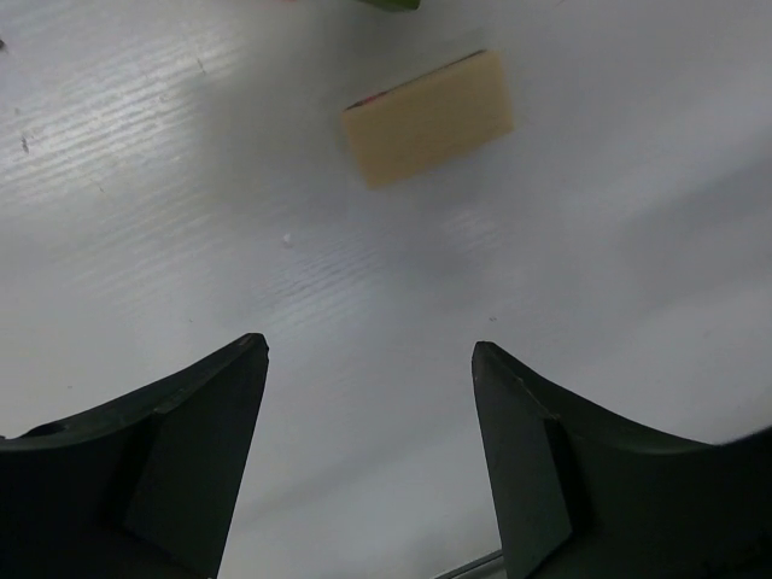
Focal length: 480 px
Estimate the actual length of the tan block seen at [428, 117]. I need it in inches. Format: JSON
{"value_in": 2.4}
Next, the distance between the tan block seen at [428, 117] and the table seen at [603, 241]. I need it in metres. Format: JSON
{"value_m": 0.117}
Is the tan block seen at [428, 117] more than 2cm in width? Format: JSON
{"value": true}
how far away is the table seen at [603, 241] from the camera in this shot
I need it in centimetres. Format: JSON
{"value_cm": 23.3}
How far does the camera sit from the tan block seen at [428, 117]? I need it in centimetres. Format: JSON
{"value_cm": 17.3}
